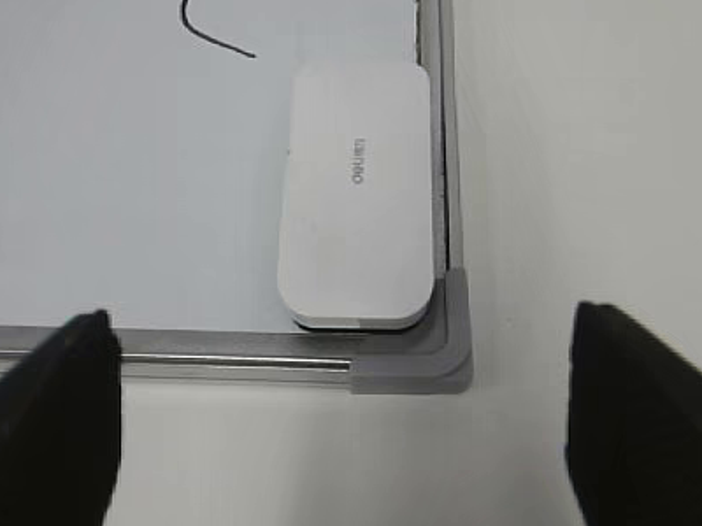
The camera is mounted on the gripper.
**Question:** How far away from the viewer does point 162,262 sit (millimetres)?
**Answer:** Point 162,262 sits about 364 millimetres away.

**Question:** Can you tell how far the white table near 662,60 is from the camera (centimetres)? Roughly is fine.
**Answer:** Looks like 42 centimetres.

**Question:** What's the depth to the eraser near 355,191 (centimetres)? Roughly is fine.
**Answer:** Approximately 35 centimetres.

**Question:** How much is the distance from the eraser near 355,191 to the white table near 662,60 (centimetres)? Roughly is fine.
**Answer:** They're about 18 centimetres apart.

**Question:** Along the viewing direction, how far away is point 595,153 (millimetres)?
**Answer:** Approximately 391 millimetres.

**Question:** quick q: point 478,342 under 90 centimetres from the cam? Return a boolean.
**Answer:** true

